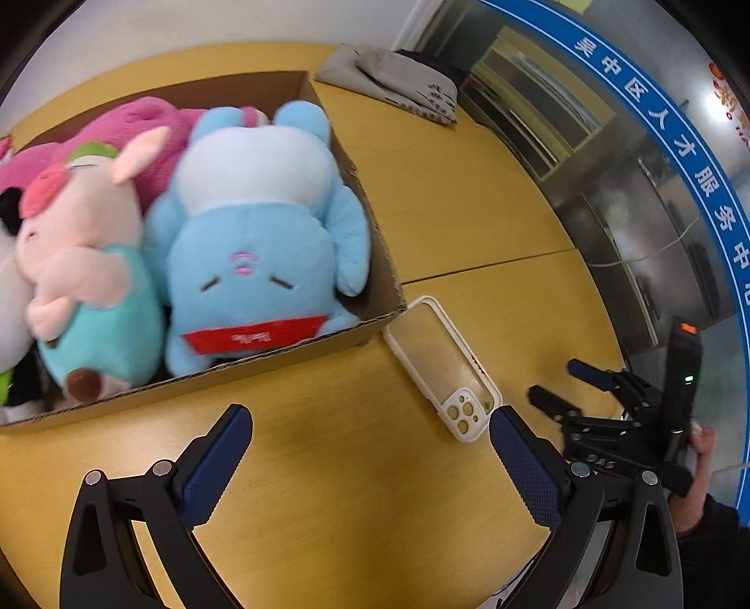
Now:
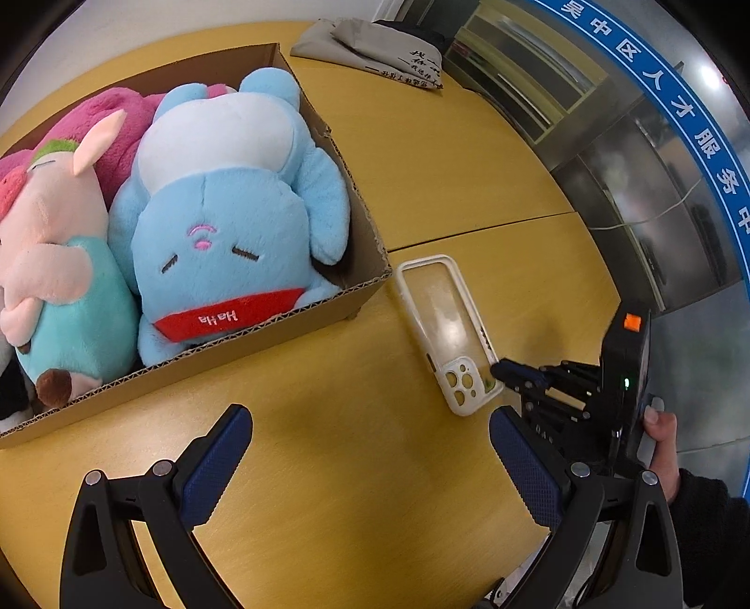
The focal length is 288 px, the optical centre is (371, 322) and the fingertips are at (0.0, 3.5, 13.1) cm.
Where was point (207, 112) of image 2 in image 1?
[250, 143]
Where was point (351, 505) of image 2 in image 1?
[350, 514]
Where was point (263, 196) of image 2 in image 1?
[299, 231]
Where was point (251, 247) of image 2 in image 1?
[287, 277]
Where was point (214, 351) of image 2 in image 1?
[243, 366]
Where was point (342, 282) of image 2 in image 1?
[358, 312]
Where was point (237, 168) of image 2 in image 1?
[278, 203]
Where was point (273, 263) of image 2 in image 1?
[305, 293]
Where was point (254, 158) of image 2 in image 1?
[293, 194]
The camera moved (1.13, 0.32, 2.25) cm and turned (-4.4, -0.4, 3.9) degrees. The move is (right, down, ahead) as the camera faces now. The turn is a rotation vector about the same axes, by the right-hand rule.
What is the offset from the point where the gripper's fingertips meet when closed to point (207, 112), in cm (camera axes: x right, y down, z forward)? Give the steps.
In image 1: (250, 143)
Lens distortion: too large to triangulate
Estimated depth ≈ 11.1 cm
Right of the camera ≈ -9.3 cm
Down from the camera ≈ -11.9 cm
From the fingertips = (right, down, depth) − fingertips = (-9.3, -11.9, 11.1) − (0.0, 3.5, 13.1) = (-9.3, -15.4, -2.0) cm
Would the fingertips close on that exact spot? no
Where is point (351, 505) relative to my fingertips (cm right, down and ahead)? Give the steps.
In image 1: (350, 514)
Lens distortion: too large to triangulate
Estimated depth ≈ 19.3 cm
Right of the camera ≈ -1.6 cm
Down from the camera ≈ 14.4 cm
From the fingertips = (right, down, depth) − fingertips = (-1.6, 14.4, 19.3) − (0.0, 3.5, 13.1) = (-1.6, 10.9, 6.2) cm
Would the fingertips close on that exact spot? no
